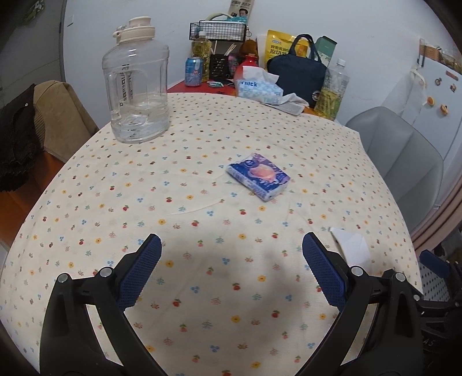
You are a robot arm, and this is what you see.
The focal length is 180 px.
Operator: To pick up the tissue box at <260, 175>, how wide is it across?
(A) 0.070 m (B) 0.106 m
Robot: (A) 0.070 m
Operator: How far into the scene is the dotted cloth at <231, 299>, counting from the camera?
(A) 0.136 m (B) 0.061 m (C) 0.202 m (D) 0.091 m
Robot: (A) 0.136 m
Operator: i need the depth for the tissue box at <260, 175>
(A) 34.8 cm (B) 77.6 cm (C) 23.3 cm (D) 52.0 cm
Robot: (C) 23.3 cm
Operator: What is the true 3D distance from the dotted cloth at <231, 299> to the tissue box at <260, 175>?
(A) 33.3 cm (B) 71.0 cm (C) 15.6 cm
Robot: (C) 15.6 cm
